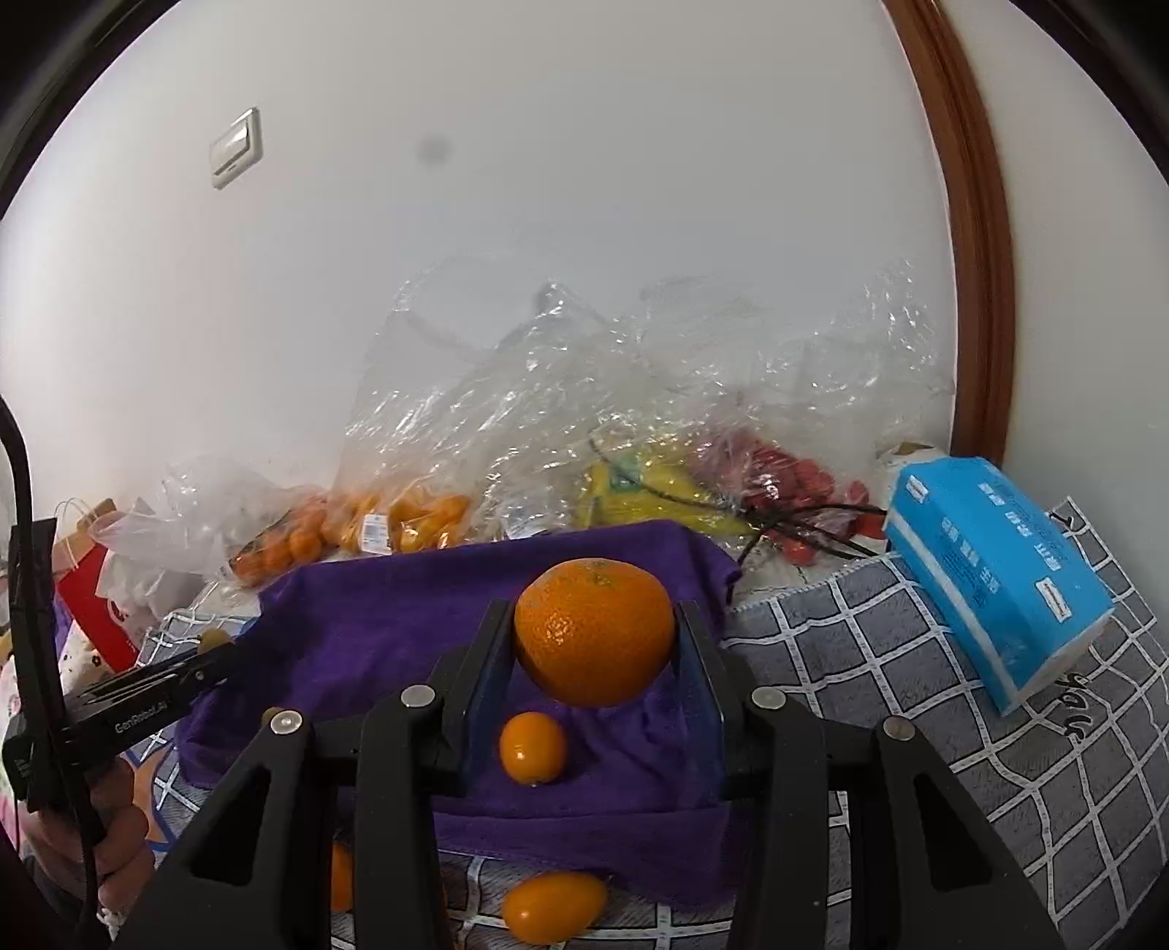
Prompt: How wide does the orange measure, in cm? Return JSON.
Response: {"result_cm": 3.9}

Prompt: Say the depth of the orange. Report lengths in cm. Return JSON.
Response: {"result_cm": 9.8}

